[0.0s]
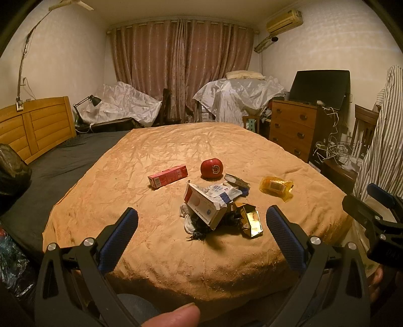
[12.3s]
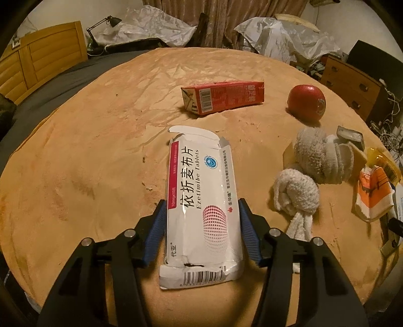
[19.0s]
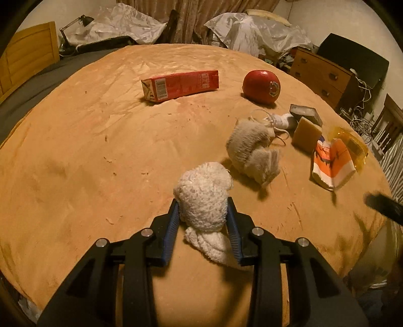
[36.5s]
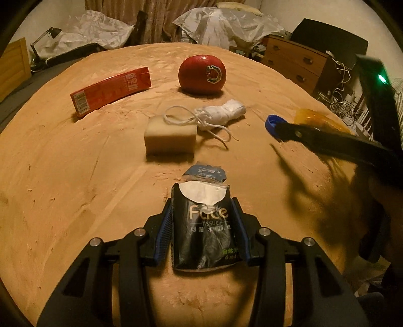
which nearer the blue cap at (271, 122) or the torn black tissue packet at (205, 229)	the torn black tissue packet
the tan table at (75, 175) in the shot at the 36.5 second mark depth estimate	108 mm
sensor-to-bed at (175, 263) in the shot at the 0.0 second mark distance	245 mm
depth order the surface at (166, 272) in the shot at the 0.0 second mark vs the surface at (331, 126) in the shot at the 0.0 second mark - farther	the surface at (331, 126) in the shot at the 0.0 second mark
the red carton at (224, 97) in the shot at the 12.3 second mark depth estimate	210 mm
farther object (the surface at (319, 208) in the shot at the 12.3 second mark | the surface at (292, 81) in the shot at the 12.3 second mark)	the surface at (292, 81) in the shot at the 12.3 second mark
